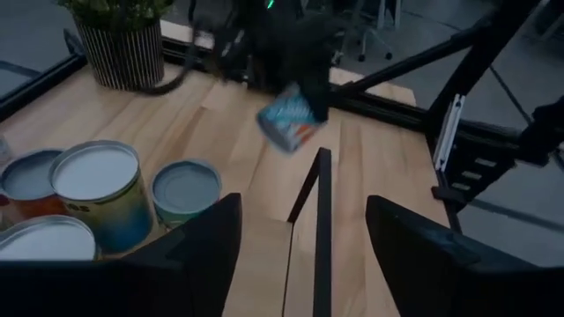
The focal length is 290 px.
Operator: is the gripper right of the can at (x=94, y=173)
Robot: Yes
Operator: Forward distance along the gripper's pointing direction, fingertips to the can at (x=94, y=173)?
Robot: That'd be 129 millimeters.
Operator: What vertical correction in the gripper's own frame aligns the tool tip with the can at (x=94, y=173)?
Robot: It's 38 millimeters down.
